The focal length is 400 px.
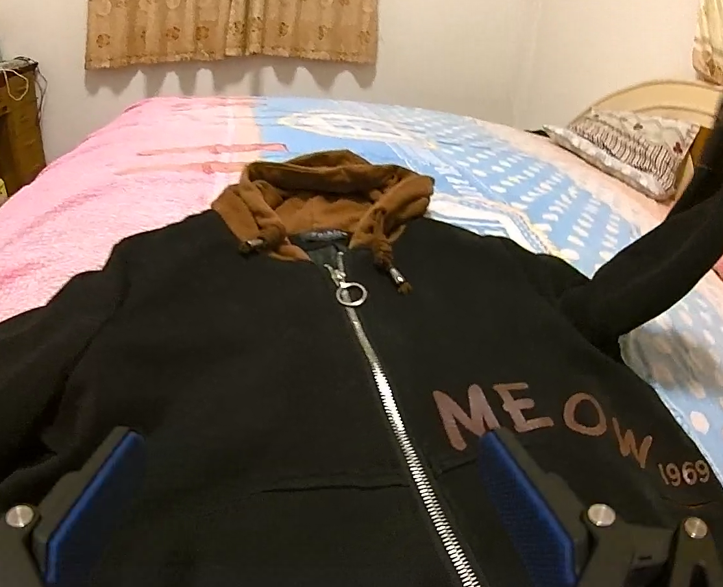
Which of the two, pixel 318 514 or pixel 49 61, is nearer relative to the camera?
pixel 318 514

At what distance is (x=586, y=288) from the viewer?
1.109 ft

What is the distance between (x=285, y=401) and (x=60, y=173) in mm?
575

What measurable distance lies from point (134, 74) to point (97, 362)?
2.024m

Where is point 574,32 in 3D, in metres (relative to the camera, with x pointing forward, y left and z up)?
(1.497, -1.135, 1.333)

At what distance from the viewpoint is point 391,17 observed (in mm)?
1661

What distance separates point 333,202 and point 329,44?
1.634 metres

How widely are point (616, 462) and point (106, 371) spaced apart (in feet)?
1.014

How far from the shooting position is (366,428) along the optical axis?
204 mm

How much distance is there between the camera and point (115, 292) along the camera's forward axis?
0.764ft

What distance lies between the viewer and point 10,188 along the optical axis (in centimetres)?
130.6

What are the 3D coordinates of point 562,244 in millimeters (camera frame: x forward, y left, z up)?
(510, -286, 72)

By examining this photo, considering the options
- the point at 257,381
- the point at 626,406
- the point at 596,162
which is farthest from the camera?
the point at 596,162

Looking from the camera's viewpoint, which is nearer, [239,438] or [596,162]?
[239,438]

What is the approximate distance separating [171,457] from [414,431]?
5.12 inches

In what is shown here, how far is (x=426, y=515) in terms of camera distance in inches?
6.57

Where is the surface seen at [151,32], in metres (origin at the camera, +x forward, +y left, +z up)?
(1.389, 0.930, 1.274)

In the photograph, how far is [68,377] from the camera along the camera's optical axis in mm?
162

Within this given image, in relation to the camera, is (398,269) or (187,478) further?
(398,269)

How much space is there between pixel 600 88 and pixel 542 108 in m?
0.447

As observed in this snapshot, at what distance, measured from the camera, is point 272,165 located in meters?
0.435

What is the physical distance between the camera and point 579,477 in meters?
0.195

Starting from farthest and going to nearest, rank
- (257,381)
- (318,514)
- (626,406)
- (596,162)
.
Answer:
(596,162) → (626,406) → (257,381) → (318,514)
